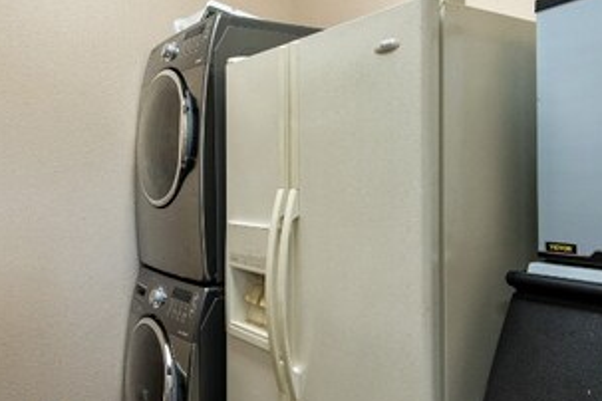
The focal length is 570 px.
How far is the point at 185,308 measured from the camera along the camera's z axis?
198cm

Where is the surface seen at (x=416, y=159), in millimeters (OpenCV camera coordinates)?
(235, -85, 1187)

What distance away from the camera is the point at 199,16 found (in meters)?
2.08

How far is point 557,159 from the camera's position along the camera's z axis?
1150mm

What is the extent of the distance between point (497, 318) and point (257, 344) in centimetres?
71

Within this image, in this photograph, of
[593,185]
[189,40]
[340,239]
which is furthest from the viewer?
[189,40]

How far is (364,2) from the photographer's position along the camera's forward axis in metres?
2.49

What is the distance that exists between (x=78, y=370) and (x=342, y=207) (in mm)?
1581

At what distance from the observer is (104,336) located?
7.93 feet

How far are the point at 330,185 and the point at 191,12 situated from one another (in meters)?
1.56

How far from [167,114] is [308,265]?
0.95 metres

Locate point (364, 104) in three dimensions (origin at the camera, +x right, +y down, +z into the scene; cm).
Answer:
(14, -22, 131)

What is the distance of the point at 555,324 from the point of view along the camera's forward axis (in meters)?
1.06

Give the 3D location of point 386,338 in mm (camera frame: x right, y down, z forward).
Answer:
(185, 301, 1272)

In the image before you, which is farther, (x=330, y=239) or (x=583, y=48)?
(x=330, y=239)

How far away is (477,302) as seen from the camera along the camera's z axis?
1.27m

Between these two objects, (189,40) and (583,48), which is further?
(189,40)

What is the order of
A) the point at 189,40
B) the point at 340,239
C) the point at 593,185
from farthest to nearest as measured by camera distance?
the point at 189,40 → the point at 340,239 → the point at 593,185

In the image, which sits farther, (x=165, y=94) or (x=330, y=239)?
(x=165, y=94)

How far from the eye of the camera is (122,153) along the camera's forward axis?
8.01ft

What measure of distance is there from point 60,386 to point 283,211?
1.41 metres

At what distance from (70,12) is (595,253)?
2113mm

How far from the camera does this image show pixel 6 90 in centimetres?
219
